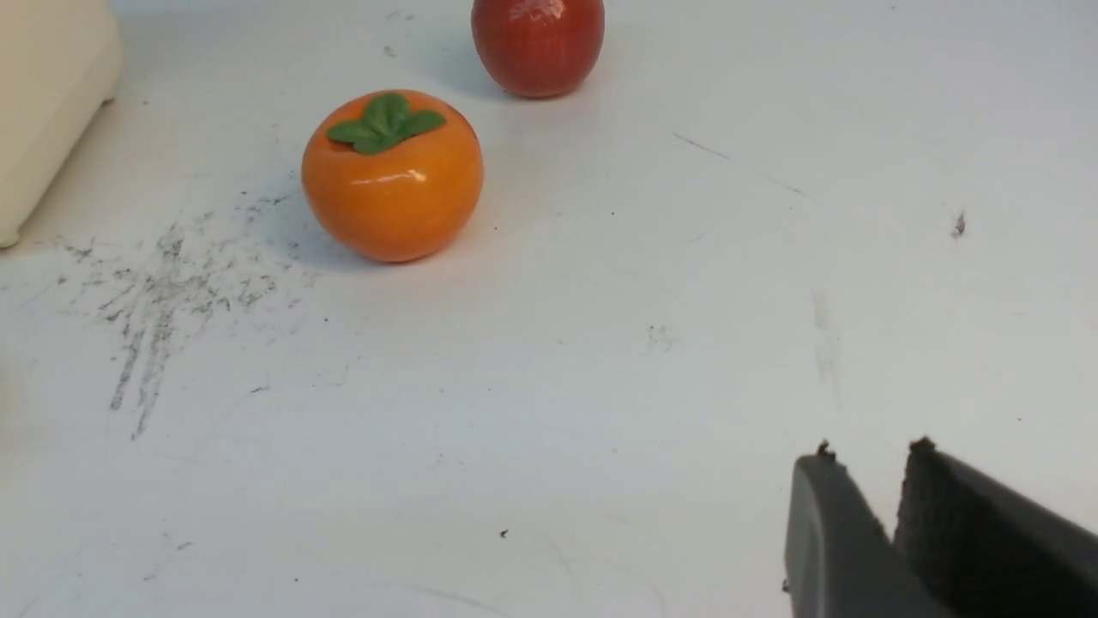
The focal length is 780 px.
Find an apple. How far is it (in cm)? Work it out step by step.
Location: (535, 35)
Edges: (476, 49), (600, 49)
Apparent size = 600 - 476 = 124 px
Real size: about 7.3 cm
Distance = focal length * real size / apparent size = 780 * 7.3 / 124 = 45.9 cm
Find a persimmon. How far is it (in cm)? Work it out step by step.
Location: (390, 161)
Edges: (316, 129), (469, 216)
Apparent size = sqrt((469 - 316)^2 + (216 - 129)^2) = 176 px
Real size: about 8.1 cm
Distance = focal length * real size / apparent size = 780 * 8.1 / 176 = 35.9 cm
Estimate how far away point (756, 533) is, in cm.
25.0
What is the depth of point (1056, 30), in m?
0.480
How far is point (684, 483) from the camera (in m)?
0.267
